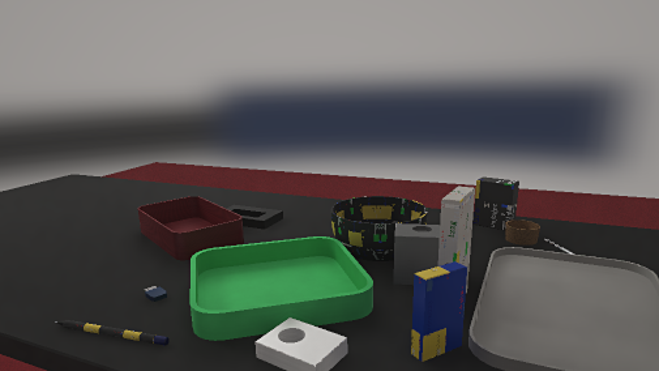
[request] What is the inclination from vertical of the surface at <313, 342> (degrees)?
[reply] Approximately 90°
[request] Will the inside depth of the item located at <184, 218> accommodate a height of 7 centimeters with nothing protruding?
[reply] No
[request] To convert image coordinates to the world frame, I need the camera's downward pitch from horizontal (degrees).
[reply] Approximately 14°
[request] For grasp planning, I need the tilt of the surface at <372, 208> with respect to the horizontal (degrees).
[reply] Approximately 84°
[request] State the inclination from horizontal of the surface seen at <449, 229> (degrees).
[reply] Approximately 90°
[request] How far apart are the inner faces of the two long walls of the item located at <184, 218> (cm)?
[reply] Approximately 11 centimeters
